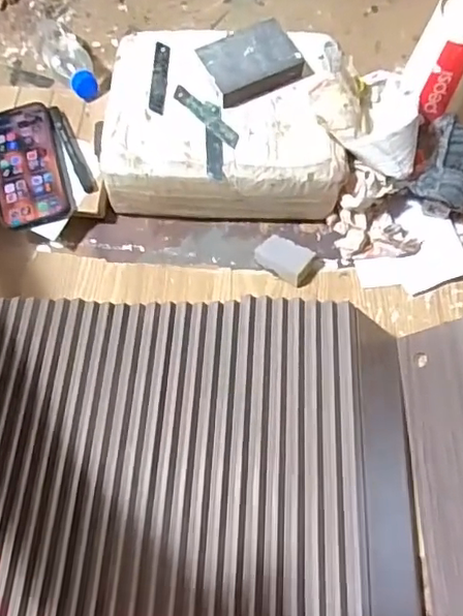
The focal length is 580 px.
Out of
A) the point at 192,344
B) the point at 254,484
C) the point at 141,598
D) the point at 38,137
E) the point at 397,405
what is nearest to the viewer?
the point at 141,598

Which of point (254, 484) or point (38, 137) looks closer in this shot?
point (254, 484)

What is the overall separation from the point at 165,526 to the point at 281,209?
0.37 m

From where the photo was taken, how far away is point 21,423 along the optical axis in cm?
48.5

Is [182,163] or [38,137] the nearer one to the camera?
[182,163]

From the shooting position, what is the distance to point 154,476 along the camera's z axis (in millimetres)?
471

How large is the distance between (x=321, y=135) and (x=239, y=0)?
0.34 m

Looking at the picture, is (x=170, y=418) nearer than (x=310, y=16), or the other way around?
(x=170, y=418)

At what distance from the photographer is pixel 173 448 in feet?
1.58

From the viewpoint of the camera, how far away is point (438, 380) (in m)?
0.57

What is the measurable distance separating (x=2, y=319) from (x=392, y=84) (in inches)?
18.24

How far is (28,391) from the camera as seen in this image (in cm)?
50.0

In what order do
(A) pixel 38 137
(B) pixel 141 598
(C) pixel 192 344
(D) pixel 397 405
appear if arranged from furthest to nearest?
(A) pixel 38 137 → (D) pixel 397 405 → (C) pixel 192 344 → (B) pixel 141 598

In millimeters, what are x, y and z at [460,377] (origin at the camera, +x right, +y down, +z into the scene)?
(212, 65, 554)

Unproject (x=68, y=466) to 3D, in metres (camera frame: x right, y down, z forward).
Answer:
(-0.136, 0.133, 0.473)

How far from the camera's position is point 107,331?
0.53 metres

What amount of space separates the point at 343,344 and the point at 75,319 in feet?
0.81

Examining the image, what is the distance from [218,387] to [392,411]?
0.18 metres

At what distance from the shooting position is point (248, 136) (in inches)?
24.28

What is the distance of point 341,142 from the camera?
0.62 meters

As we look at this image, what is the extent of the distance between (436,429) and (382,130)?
30.2cm

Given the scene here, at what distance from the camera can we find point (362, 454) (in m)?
0.49

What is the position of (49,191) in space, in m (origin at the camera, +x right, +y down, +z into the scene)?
(-0.212, -0.135, 0.655)
